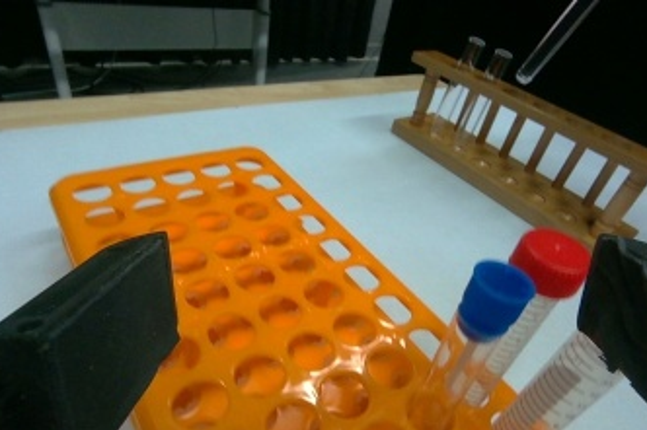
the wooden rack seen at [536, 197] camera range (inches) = 14.7
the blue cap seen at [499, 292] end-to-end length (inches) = 0.9
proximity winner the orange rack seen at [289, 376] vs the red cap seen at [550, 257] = red cap
